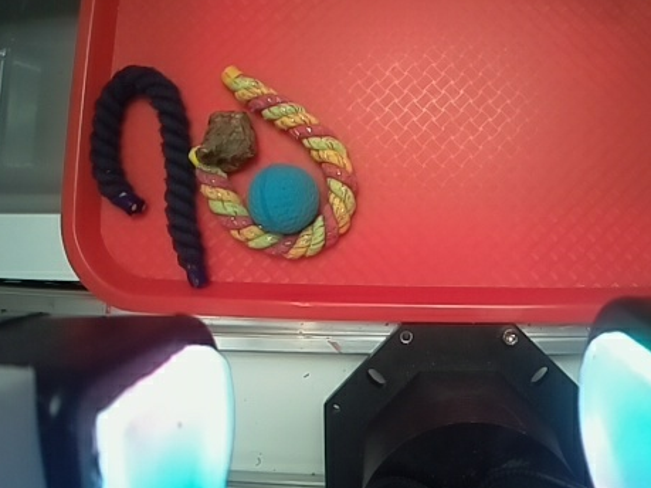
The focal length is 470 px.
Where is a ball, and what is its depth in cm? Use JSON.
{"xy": [282, 197], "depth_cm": 26.6}
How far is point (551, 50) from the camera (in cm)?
29.6
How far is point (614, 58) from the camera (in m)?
0.294
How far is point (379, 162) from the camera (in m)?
0.294
